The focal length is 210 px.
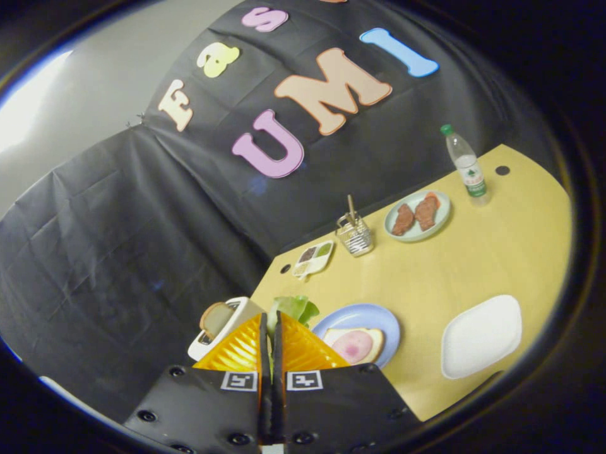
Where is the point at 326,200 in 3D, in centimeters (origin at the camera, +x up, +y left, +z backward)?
(14.4, -10.9, -95.9)

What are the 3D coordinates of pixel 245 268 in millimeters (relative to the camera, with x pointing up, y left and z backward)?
(-280, 329, -1148)

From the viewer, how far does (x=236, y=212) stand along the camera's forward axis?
116.0 centimetres

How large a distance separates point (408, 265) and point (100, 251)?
119.0 cm

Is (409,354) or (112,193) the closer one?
(409,354)

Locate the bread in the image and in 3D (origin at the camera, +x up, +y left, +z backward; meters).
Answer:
(356, 345), at (-0.247, -0.109, -0.316)

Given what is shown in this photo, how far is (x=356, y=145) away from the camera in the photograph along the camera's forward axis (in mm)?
759

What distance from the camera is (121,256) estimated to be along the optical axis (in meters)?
0.682

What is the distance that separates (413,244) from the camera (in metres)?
0.498

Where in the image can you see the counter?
(452, 265)

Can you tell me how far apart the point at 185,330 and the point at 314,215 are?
3.028 ft

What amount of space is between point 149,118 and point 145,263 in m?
1.115

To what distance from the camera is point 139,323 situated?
2.007 ft

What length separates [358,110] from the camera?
0.660 m

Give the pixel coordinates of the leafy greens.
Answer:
[295, 307]

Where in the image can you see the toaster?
(243,316)

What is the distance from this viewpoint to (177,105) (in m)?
0.830

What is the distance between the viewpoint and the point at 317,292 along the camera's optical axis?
0.591 meters

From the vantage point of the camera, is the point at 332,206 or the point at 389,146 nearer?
the point at 389,146

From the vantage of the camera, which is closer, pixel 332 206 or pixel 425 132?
pixel 425 132

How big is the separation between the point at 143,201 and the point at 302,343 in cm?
115.6
